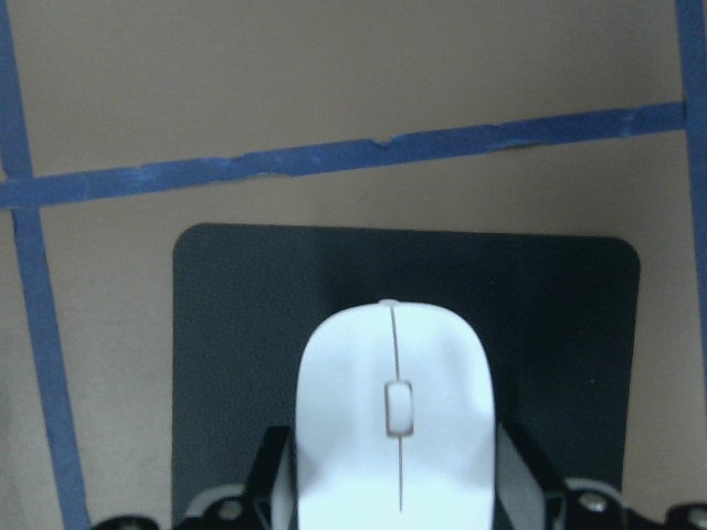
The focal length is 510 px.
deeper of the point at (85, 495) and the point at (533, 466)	The point at (85, 495)
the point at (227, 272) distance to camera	7.1 inches
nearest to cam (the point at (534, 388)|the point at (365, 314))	The point at (365, 314)
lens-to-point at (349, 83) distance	7.0 inches
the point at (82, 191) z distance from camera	7.0 inches
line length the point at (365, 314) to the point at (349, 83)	3.2 inches
